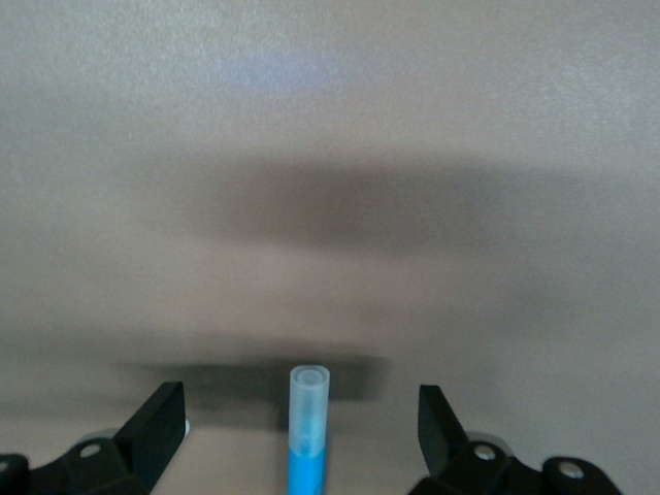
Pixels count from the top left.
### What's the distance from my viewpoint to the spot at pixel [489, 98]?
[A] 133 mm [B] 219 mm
[A]

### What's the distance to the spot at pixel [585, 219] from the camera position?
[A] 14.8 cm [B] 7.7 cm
[A]

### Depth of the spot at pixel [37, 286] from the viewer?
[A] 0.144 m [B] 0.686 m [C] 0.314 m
[A]

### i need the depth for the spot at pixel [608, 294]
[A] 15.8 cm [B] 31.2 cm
[A]

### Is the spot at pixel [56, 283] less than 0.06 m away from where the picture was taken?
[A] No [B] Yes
[A]

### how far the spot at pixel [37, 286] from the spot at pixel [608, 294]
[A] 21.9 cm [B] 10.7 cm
[A]

